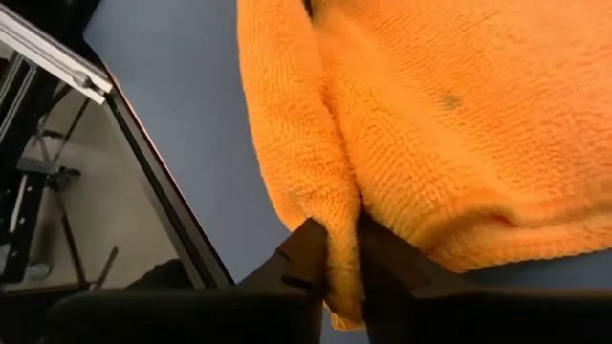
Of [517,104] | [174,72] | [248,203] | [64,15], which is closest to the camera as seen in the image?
[517,104]

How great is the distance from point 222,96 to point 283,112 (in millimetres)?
78

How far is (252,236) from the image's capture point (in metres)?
0.14

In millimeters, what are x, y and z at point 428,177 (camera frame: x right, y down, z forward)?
(33, 1, 87)

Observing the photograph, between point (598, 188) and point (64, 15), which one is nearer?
point (598, 188)

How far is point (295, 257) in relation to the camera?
71 millimetres

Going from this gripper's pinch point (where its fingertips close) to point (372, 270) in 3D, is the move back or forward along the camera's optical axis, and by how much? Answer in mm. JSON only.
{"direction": "back", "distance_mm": 30}

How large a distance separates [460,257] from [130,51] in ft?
0.84

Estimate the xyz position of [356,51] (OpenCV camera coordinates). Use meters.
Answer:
(0.018, -0.047, 0.119)

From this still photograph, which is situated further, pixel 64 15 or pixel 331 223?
pixel 64 15

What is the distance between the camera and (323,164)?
9.2 cm

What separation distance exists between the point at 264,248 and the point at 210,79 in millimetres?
100

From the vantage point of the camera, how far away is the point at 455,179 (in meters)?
0.09

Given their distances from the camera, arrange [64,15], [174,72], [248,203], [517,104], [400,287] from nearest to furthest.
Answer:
[400,287] < [517,104] < [248,203] < [174,72] < [64,15]

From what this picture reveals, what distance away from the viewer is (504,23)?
9.6cm

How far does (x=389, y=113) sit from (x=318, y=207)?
0.129ft

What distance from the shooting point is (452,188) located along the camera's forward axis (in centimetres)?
8.4

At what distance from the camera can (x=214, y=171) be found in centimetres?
15.6

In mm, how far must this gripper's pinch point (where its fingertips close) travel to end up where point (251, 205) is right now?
47

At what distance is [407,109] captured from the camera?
0.10 meters

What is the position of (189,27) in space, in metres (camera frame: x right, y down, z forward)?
(-0.075, -0.092, 0.194)

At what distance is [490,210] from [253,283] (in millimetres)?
64

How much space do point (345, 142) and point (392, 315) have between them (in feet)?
0.17

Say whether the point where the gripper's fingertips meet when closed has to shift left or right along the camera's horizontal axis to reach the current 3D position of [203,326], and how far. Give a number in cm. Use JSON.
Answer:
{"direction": "left", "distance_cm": 2.3}

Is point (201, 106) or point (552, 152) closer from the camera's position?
point (552, 152)

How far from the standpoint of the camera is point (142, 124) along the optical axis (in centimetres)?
20.3

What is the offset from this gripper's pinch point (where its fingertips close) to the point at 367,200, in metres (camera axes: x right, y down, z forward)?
(0.007, -0.010, -0.015)
